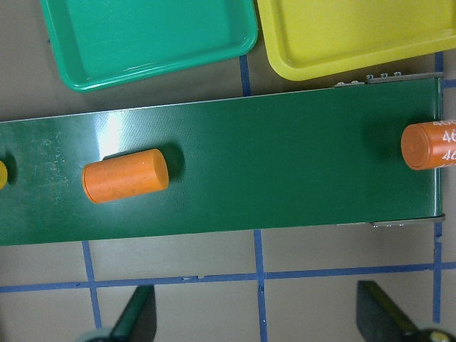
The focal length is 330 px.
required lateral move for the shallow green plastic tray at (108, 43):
left
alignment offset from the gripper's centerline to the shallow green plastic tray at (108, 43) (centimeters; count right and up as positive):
(-16.8, 19.2)
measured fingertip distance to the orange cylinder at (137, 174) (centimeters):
22.7
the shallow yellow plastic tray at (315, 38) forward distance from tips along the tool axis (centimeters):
26.9
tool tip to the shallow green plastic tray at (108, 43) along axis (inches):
11.3
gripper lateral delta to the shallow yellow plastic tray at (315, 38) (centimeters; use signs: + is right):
9.3
